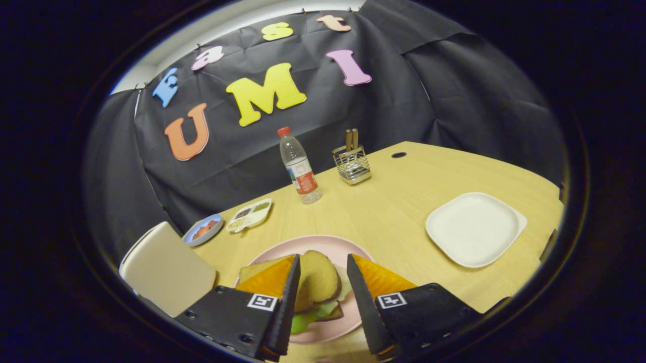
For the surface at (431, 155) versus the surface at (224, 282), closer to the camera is the surface at (224, 282).
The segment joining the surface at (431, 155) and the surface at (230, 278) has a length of 27 inches.
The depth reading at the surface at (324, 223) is 13 inches.
